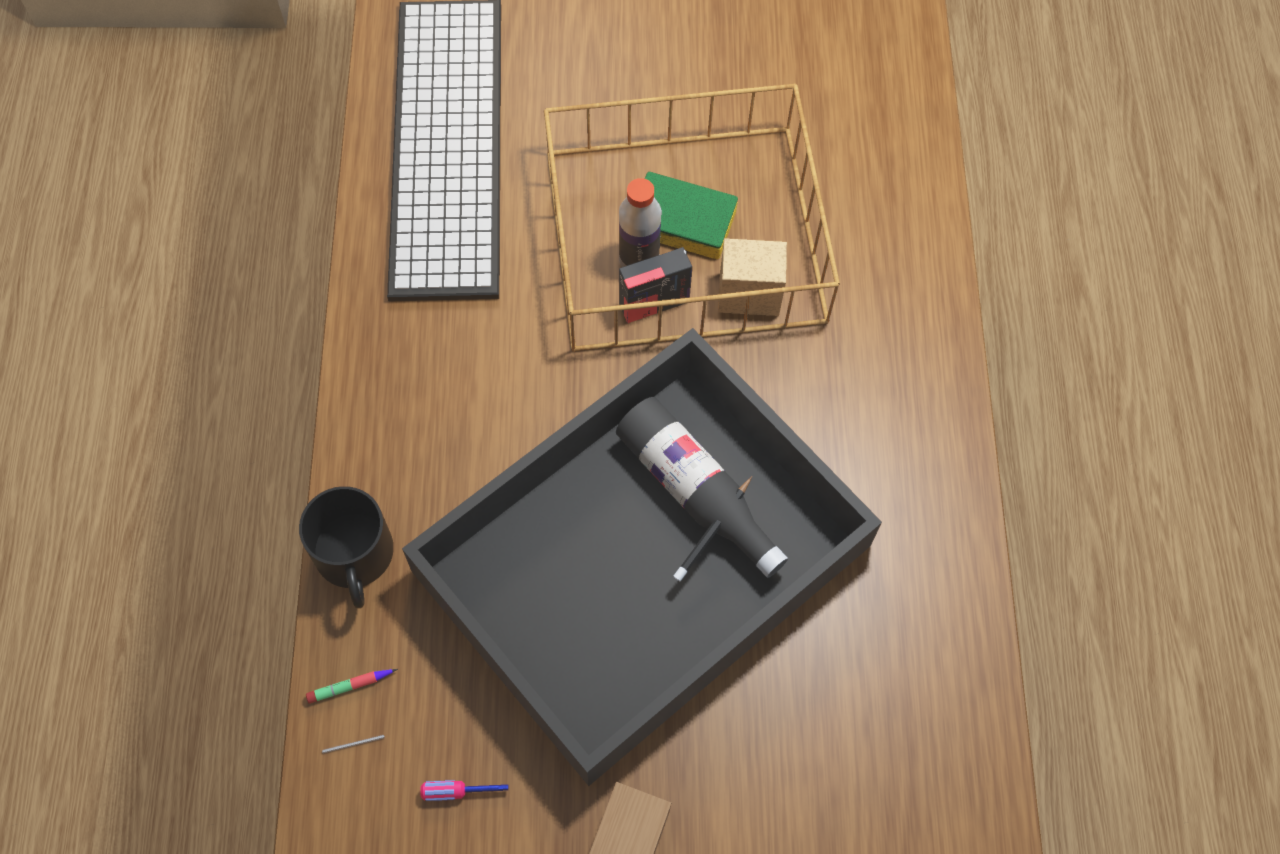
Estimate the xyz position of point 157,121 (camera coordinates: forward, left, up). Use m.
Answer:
(2.754, 0.918, 0.581)

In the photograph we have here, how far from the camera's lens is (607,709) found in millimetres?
1501

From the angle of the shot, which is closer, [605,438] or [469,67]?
[605,438]

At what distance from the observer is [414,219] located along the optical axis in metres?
1.73

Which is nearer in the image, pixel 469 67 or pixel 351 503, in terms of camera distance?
pixel 351 503

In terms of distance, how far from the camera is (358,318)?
1.69m

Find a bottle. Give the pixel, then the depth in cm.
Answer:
[639,223], 161.7 cm

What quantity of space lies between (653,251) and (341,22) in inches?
57.12

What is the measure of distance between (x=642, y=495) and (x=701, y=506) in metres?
0.09

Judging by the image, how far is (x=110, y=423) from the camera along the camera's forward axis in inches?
98.29

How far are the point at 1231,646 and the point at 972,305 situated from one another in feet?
3.29

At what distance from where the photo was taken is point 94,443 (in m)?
2.48

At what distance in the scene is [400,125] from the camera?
178.3 centimetres

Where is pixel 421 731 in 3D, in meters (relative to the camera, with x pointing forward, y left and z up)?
(1.492, 0.225, -0.314)

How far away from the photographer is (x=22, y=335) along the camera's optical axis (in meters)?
2.56

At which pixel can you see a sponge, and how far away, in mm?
[693, 215], 1714 mm

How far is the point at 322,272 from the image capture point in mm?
2624

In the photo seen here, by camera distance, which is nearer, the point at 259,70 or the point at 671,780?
the point at 671,780

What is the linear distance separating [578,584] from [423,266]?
42.8 centimetres
